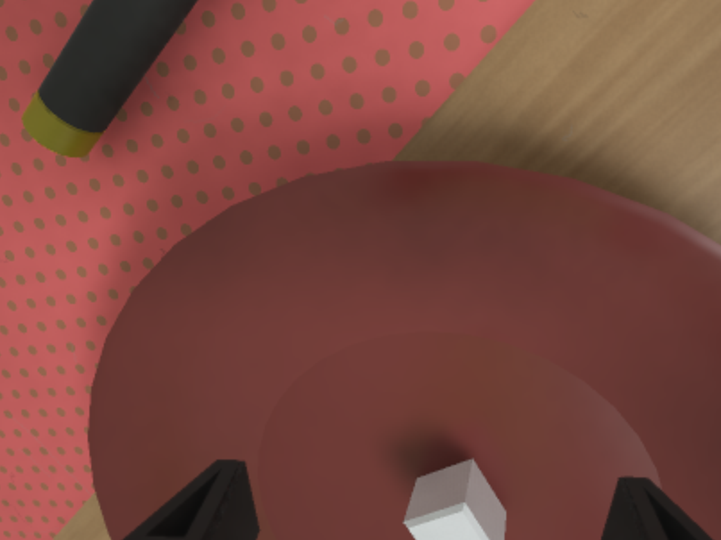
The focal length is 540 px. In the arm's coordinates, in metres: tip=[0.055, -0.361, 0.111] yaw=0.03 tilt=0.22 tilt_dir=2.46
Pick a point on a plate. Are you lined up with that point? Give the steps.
Plate: pixel (516, 378)
Going straight down, the gripper lands at: (472, 337)
Gap right in the picture ≈ 0.014 m
Gap up in the picture ≈ -0.011 m
Picture right, in the arm's axes = (cos(yaw), sin(yaw)) = (cos(0.03), sin(0.03)) = (1.000, 0.030)
Picture up, in the arm's axes = (-sin(yaw), cos(yaw)) = (-0.030, 1.000)
Move = gap right × picture right + gap up × picture up = 0.014 × (1.000, 0.030) + (-0.011) × (-0.030, 1.000) = (0.014, -0.011) m
Target = tip + move = (0.055, -0.361) + (0.014, -0.011) = (0.069, -0.372) m
Distance to move = √(0.014² + (-0.011)²) = 0.018 m
Lined up (within 0.02 m)? 0.018 < 0.02, so yes
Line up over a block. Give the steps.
Block: pixel (457, 519)
Going straight down, the gripper lands at: (472, 337)
Gap right in the picture ≈ 0.001 m
Gap up in the picture ≈ -0.046 m
Picture right, in the arm's axes = (cos(yaw), sin(yaw)) = (cos(0.03), sin(0.03)) = (1.000, 0.030)
Picture up, in the arm's axes = (-sin(yaw), cos(yaw)) = (-0.030, 1.000)
Move = gap right × picture right + gap up × picture up = 0.001 × (1.000, 0.030) + (-0.046) × (-0.030, 1.000) = (0.002, -0.046) m
Target = tip + move = (0.055, -0.361) + (0.002, -0.046) = (0.057, -0.407) m
Distance to move = √(0.002² + (-0.046)²) = 0.046 m
Lined up to begin with (within 0.02 m)? 0.046 ≥ 0.02, so no
